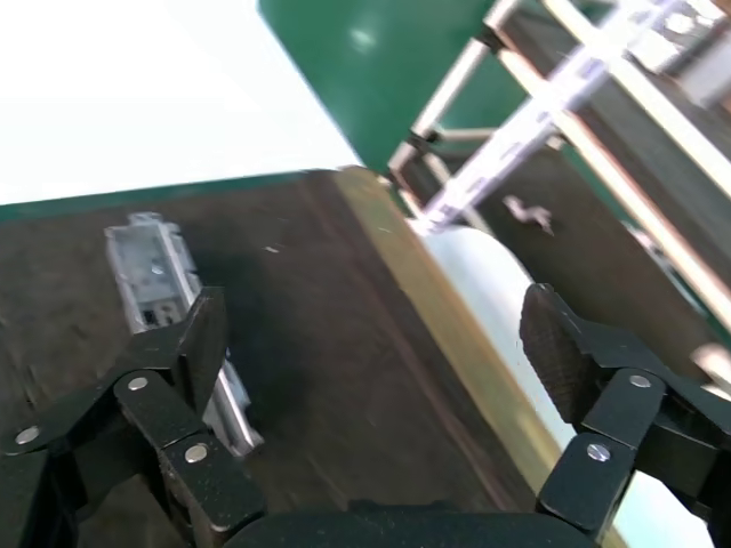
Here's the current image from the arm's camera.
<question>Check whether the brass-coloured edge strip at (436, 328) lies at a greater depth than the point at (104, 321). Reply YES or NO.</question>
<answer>YES</answer>
